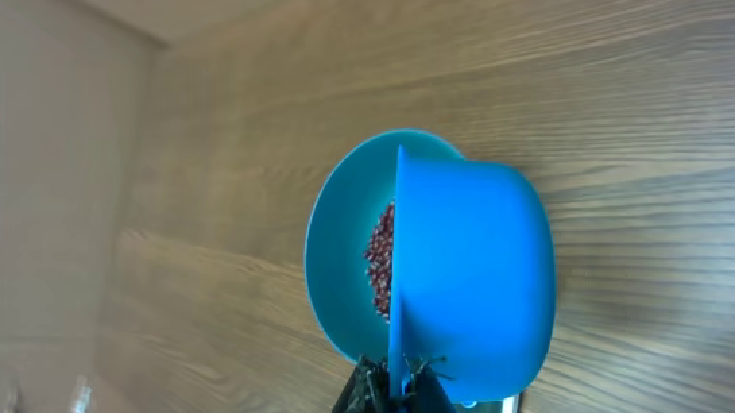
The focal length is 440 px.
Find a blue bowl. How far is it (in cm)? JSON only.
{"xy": [358, 193], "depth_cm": 36.7}
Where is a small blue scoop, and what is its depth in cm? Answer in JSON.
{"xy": [456, 317], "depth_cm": 9.6}
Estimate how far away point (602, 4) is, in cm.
34.1
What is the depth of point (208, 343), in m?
0.608
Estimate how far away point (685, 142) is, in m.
0.291
